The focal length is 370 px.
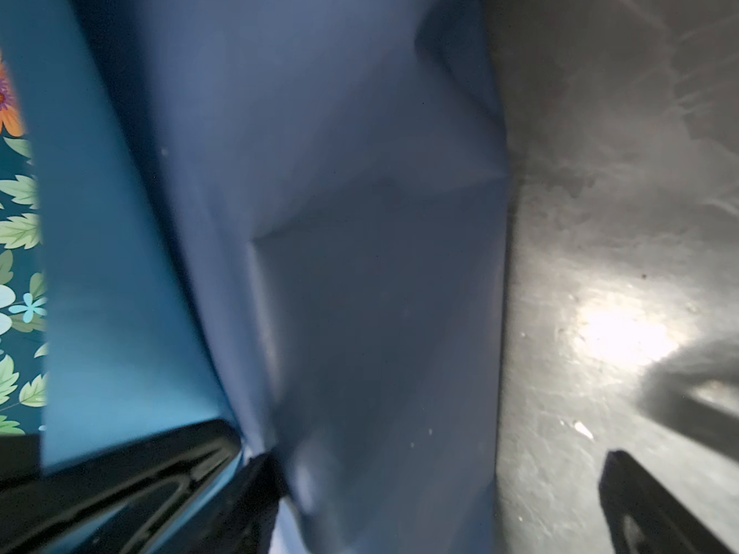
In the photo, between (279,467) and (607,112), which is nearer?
(607,112)

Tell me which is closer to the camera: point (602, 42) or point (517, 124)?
point (602, 42)

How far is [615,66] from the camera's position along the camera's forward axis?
7.2 cm

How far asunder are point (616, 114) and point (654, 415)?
0.077 meters

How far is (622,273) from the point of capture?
0.085 m

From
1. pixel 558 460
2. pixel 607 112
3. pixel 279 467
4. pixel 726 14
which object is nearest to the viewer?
pixel 726 14

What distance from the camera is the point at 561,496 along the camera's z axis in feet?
0.415

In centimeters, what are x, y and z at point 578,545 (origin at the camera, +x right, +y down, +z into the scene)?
(7.7, 9.4, 12.8)

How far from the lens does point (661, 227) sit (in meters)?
0.075

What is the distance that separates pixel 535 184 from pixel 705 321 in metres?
0.052

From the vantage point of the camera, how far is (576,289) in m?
0.097

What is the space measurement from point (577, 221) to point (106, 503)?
0.126 metres

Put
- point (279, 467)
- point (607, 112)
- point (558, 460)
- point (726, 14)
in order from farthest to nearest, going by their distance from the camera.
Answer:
1. point (558, 460)
2. point (279, 467)
3. point (607, 112)
4. point (726, 14)

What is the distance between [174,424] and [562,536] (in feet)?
0.451

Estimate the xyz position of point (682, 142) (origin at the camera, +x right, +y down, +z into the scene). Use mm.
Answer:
(67, -27, 67)

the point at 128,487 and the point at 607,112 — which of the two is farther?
the point at 128,487

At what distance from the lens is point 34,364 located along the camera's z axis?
2.229 feet

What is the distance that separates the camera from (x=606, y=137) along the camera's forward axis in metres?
0.078

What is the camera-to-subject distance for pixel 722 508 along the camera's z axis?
0.084 meters

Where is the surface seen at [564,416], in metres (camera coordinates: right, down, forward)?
(0.065, 0.044, 0.114)

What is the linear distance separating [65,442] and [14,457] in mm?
12

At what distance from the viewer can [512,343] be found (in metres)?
0.121
